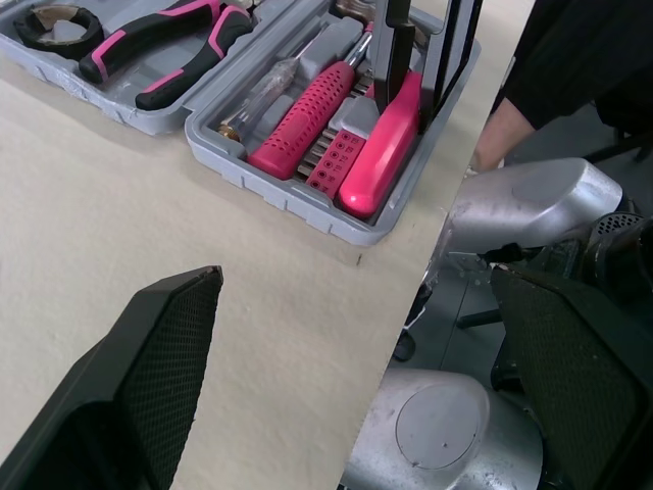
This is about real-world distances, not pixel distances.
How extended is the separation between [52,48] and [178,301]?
22.0 cm

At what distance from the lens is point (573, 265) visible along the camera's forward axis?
263mm

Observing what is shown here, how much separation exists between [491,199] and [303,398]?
303 millimetres

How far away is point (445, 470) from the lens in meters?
0.227

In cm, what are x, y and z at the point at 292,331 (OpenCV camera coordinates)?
(-1.7, 3.8, 18.4)

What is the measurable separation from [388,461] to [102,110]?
0.272m

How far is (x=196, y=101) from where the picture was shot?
0.699 ft

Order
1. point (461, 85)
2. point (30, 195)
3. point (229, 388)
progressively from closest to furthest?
1. point (229, 388)
2. point (30, 195)
3. point (461, 85)

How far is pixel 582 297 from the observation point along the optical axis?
0.072 meters

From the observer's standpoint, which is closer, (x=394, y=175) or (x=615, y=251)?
(x=394, y=175)

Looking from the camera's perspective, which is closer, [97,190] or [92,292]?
[92,292]

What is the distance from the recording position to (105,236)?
0.614 feet

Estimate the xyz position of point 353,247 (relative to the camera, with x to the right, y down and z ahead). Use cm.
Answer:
(1.3, -0.1, 20.9)

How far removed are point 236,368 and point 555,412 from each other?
0.130m

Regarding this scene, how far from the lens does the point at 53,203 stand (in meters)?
0.190

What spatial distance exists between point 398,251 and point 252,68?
0.137m

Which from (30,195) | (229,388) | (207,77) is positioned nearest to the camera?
(229,388)

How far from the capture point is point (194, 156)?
0.217 m

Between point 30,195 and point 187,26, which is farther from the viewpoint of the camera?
point 187,26

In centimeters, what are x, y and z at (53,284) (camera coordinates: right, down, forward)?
(-12.1, 1.5, 17.2)

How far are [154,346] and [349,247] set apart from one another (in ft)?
0.496

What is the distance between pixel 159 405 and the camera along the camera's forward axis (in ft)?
0.218

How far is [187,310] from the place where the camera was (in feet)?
0.255
